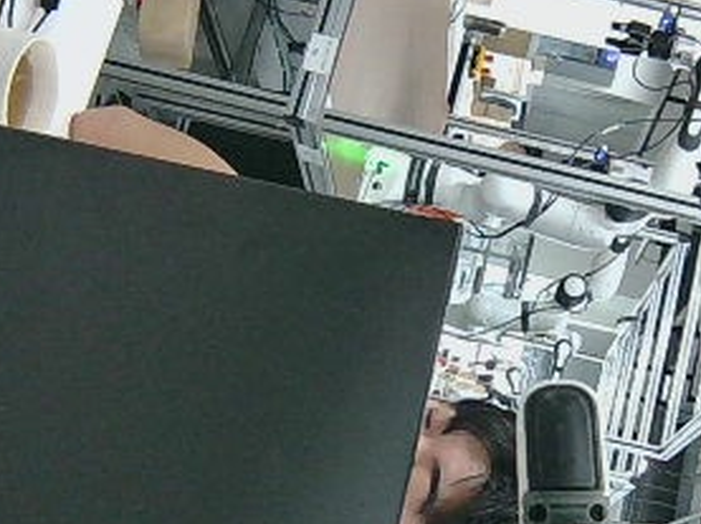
What distance separates the surface at <127, 474> from the surface at <246, 267> (cm)?

10.0

I'd like the distance from the camera to the surface at <211, 216>. Report lengths in cm.

51.0

What's the distance to the surface at <137, 467> from the camera position (cm)?

50.1

